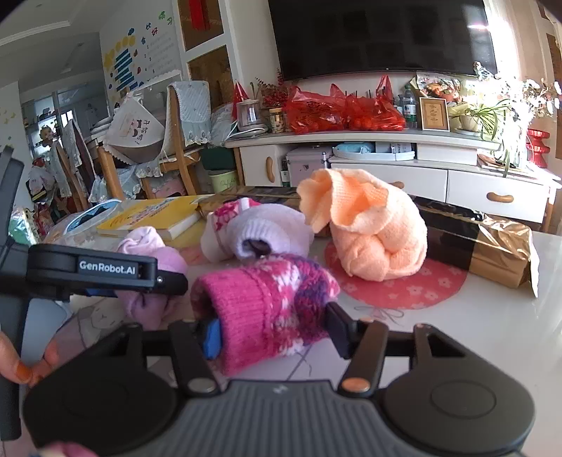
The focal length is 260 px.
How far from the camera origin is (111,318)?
22.0 cm

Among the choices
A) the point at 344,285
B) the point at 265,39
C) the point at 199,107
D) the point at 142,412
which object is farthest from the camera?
the point at 199,107

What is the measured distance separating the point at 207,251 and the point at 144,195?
1.849m

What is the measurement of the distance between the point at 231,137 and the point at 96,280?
4.867ft

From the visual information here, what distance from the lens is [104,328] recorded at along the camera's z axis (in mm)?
208

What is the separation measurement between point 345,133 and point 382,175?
0.253 m

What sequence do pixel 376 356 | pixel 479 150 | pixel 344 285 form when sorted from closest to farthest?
1. pixel 376 356
2. pixel 344 285
3. pixel 479 150

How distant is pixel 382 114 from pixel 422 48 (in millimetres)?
480

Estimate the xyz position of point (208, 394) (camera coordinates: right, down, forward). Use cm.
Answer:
(-1.7, 3.4, 5.3)

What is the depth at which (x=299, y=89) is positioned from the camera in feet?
3.844

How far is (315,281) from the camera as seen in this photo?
155mm

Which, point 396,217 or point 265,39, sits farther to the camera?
point 265,39

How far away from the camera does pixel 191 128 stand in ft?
4.766

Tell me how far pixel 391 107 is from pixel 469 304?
1118mm

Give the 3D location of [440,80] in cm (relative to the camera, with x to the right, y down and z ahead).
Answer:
(82.5, -85.4, 95.2)

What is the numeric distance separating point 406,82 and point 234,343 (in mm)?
1457

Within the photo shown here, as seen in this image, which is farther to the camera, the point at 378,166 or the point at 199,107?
the point at 199,107

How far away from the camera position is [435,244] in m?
0.213

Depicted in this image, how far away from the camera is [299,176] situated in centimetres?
129.7

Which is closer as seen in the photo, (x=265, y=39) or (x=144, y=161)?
(x=265, y=39)

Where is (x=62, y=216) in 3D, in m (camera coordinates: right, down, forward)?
(-3.202, -0.454, 2.852)

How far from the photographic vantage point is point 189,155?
1.579 meters

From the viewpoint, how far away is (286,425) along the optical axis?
1.78 inches
